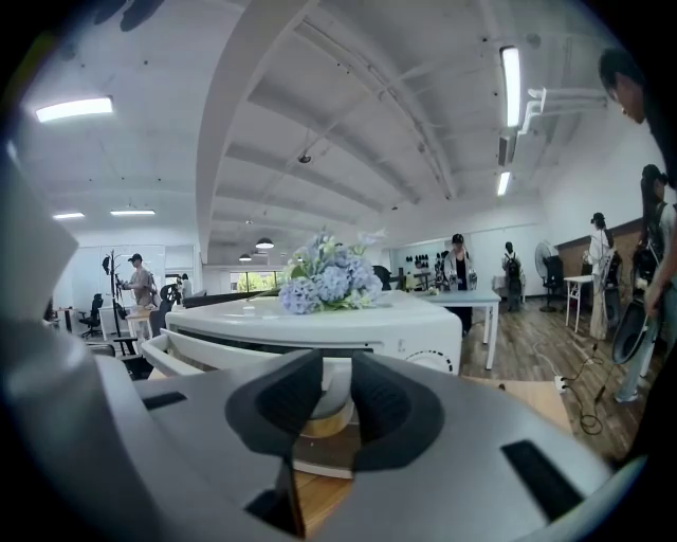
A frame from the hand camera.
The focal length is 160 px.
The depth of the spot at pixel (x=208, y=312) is 20 cm.
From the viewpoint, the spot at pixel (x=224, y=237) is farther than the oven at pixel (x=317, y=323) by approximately 506 cm.
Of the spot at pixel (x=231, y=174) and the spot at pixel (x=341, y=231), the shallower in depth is the spot at pixel (x=231, y=174).
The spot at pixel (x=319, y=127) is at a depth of 219 cm.
